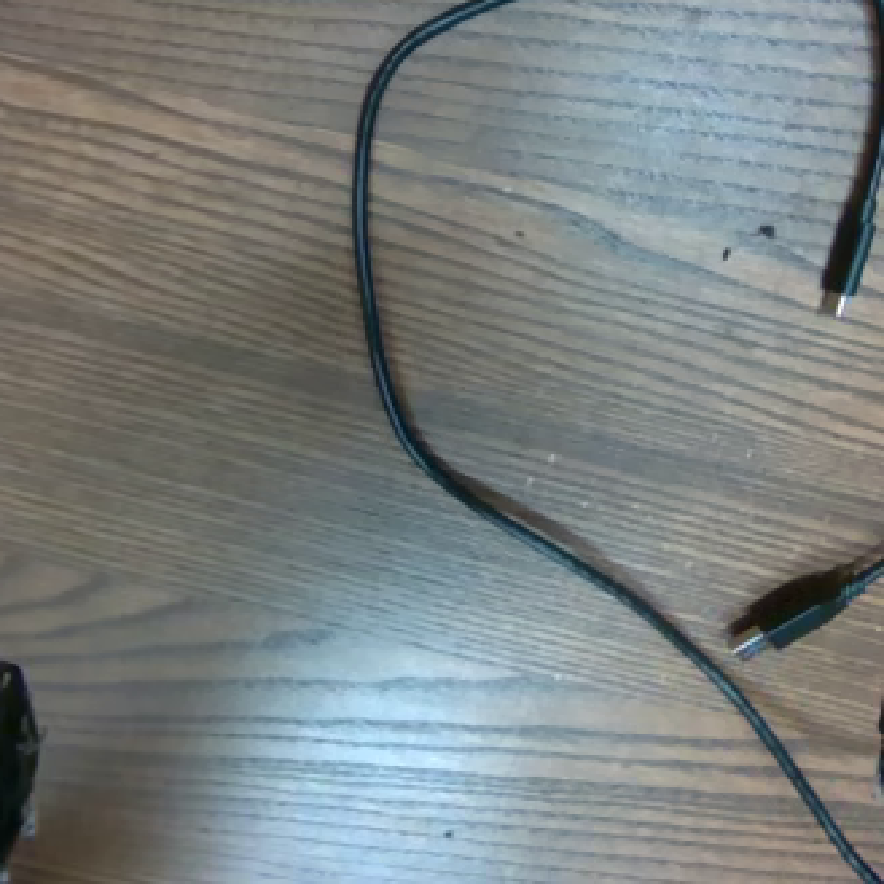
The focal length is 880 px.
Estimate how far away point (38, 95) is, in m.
0.27
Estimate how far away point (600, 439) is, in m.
0.29
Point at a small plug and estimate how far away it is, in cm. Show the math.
Pixel: (796, 611)
Edges: (735, 640), (850, 582)
Size in pixels = sqrt((850 - 735)**2 + (640 - 582)**2) = 129 px
Real size ~ 4.3 cm
Distance = focal length * real size / size in pixels = 880 * 4.3 / 129 = 29.3 cm
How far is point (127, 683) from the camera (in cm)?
31.5
